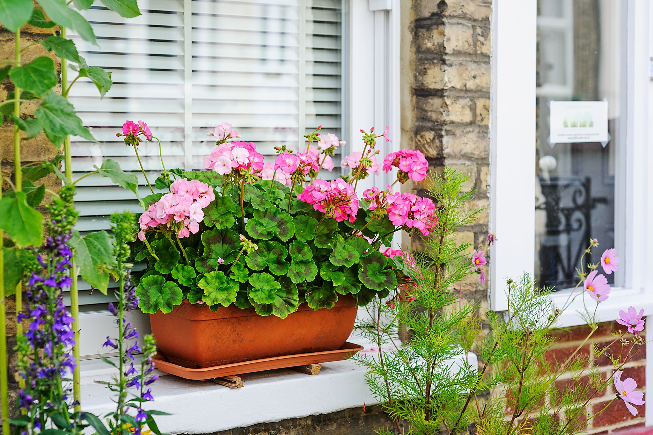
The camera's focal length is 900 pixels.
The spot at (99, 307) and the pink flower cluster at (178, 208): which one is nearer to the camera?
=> The pink flower cluster at (178, 208)
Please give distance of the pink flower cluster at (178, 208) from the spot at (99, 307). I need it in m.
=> 0.38 metres
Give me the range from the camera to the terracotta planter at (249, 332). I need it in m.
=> 1.62 metres
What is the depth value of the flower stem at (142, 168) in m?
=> 1.66 metres
